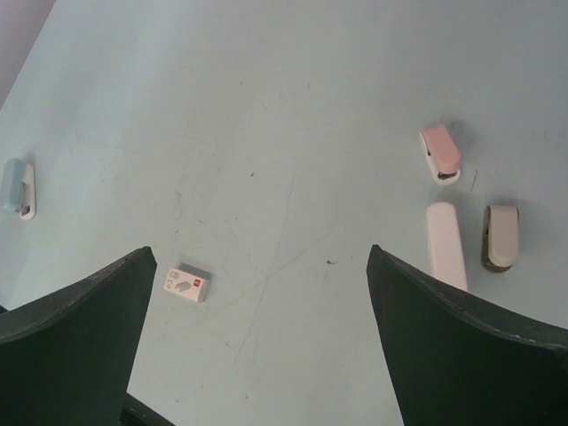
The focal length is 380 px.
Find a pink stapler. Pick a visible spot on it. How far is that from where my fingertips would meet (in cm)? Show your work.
Where the fingertips would meet: at (259, 256), depth ≈ 14.9 cm
Pink stapler: at (442, 153), depth ≈ 39.4 cm
Ahead = object depth − fingertip depth = 39.4 − 14.9 = 24.5 cm
Right of the fingertips ≈ 18.7 cm
Down from the fingertips ≈ -7.8 cm
Total distance = √(ahead² + right² + down²) = √(24.5² + 18.7² + (-7.8)²) = 31.8 cm
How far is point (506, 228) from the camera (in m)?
0.356
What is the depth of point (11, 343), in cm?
6.5
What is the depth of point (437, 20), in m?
0.478
